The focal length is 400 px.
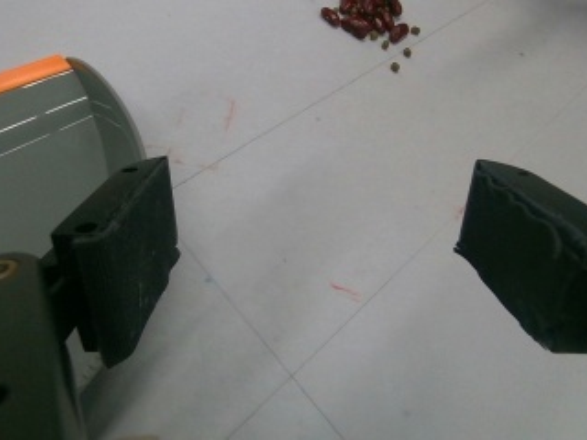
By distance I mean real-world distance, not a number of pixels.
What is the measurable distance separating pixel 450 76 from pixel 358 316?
0.534 feet

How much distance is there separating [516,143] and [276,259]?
160 millimetres

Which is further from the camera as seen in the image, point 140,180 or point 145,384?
point 145,384

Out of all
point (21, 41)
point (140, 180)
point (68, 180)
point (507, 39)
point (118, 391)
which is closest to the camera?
point (140, 180)

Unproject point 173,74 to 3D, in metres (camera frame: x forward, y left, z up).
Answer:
(0.199, 0.060, 0.073)

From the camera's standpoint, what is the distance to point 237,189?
18.0cm

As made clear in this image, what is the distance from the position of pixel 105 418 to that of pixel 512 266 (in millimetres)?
133

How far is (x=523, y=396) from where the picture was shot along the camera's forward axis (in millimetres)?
166

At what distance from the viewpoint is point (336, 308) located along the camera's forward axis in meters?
0.166

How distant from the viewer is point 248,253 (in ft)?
0.553

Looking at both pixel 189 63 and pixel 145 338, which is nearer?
pixel 145 338

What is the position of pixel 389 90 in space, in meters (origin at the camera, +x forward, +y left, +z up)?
(0.225, -0.055, 0.073)

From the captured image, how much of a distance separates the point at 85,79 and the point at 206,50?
0.062 m

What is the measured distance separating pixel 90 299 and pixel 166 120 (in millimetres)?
131

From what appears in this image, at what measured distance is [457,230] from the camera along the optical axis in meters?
0.195

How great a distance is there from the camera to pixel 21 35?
0.622 ft

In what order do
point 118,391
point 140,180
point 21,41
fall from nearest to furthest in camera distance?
point 140,180 < point 118,391 < point 21,41

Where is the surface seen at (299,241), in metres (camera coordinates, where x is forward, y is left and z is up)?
(0.176, -0.003, -0.009)

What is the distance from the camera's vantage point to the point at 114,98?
178 millimetres

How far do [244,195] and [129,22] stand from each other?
0.116 metres

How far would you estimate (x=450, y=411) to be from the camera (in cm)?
15.7

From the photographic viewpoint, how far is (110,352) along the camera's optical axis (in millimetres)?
79

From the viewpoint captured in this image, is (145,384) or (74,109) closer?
(145,384)
